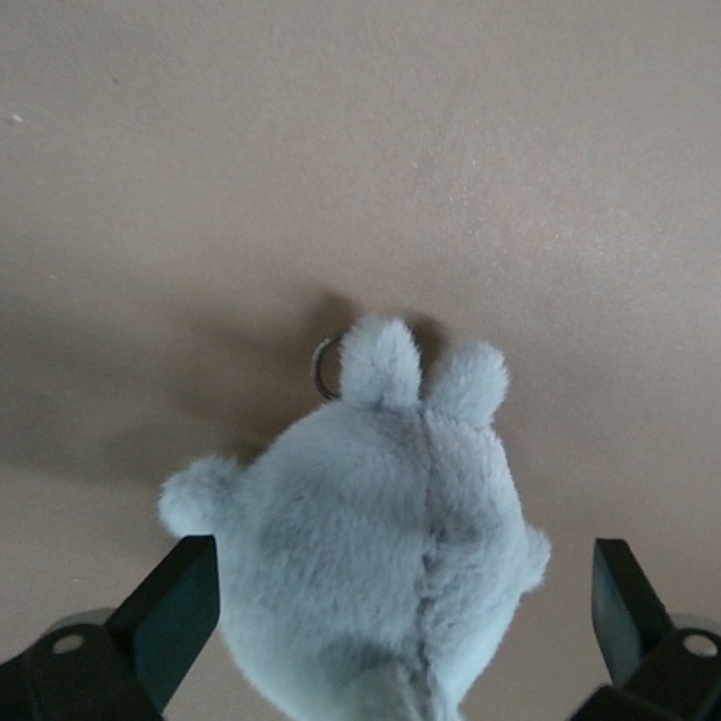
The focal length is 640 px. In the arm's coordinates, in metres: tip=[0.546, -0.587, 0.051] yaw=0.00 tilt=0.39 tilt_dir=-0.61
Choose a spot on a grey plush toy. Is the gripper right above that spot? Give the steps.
Grey plush toy: at (376, 541)
Spot straight below the gripper: (405, 574)
Gap right in the picture ≈ -0.008 m
Gap up in the picture ≈ 0.015 m
Picture right, in the arm's axes = (cos(yaw), sin(yaw)) = (cos(0.00), sin(0.00)) = (1.000, 0.000)
Picture up, in the arm's axes = (-sin(yaw), cos(yaw)) = (0.000, 1.000)
Move = gap right · picture right + gap up · picture up = -0.008 · (1.000, 0.000) + 0.015 · (0.000, 1.000) = (-0.008, 0.015) m
Target = tip + move = (0.546, -0.587) + (-0.008, 0.015) = (0.538, -0.572) m
Distance to move = √((-0.008)² + 0.015²) = 0.017 m
Lined up (within 0.02 m)? 0.017 < 0.02, so yes
